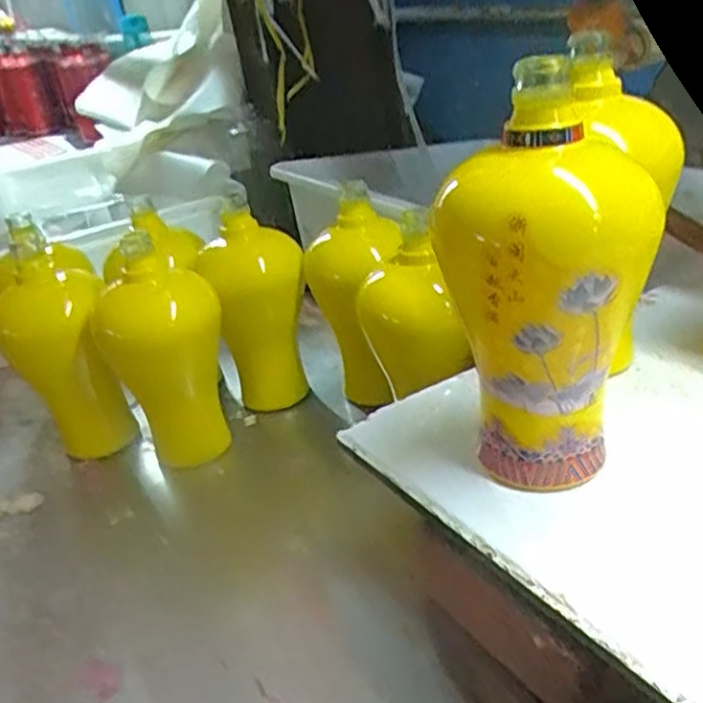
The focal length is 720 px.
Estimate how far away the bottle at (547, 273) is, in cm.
36.2
